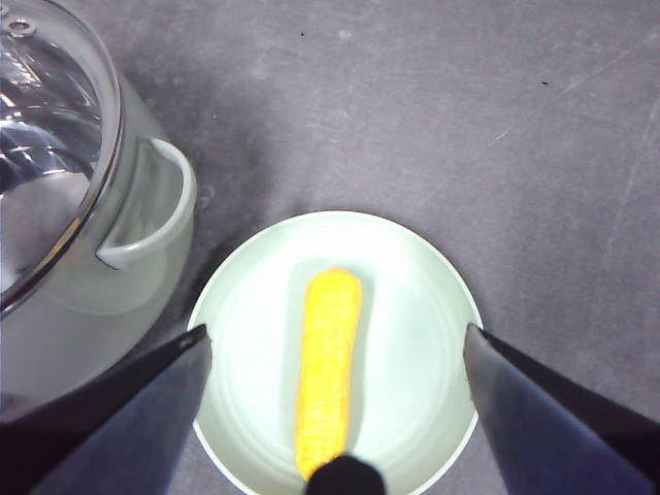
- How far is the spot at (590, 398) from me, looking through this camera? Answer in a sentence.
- The estimated depth of the spot at (590, 398) from the camera is 0.091 m.
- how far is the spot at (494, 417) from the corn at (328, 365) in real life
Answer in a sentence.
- As the crow flies, the corn at (328, 365) to the spot at (494, 417) is 0.190 m.
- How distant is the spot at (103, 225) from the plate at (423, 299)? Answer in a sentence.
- The straight-line distance between the plate at (423, 299) and the spot at (103, 225) is 0.215 m.
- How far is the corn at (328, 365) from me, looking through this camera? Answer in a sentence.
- The corn at (328, 365) appears at a camera distance of 0.293 m.
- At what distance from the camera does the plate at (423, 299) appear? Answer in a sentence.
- The picture puts the plate at (423, 299) at a depth of 0.341 m.
